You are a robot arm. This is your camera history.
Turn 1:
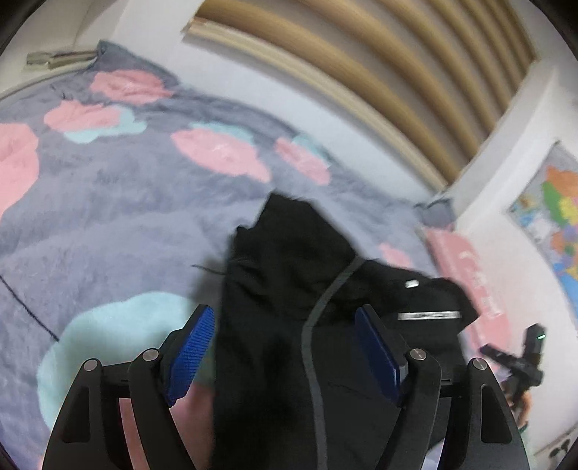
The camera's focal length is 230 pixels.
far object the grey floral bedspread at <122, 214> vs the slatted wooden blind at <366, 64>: the slatted wooden blind
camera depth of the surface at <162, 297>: 19.0 cm
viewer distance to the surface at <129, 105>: 39.8 cm
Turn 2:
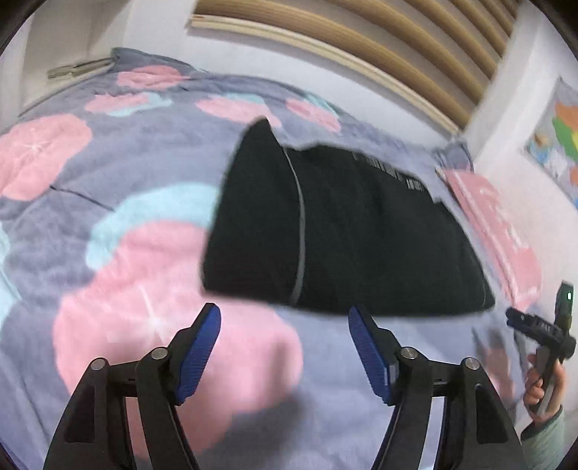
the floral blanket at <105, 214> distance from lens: 19.8 cm
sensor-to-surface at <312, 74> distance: 75.9 cm
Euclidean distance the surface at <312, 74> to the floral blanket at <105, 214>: 88.1 cm
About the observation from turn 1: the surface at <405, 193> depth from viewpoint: 105.5 cm
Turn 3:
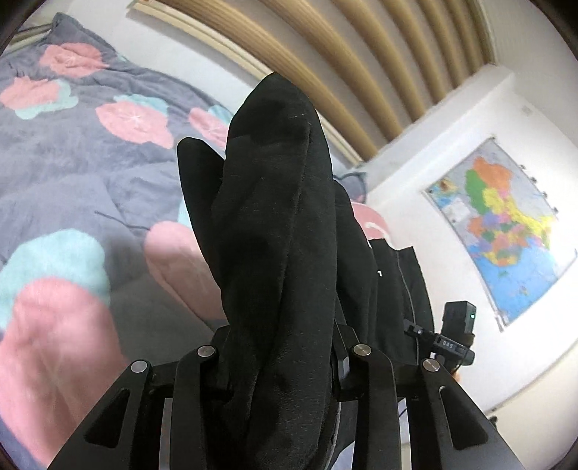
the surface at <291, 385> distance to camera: 6.1 cm
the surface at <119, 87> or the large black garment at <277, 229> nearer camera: the large black garment at <277, 229>
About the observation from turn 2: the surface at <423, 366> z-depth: 6.1 cm
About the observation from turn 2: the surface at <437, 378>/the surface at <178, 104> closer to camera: the surface at <437, 378>
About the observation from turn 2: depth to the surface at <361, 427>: 14.1 cm
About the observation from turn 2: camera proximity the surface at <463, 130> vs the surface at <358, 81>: the surface at <358, 81>
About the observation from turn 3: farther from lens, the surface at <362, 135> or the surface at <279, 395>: the surface at <362, 135>
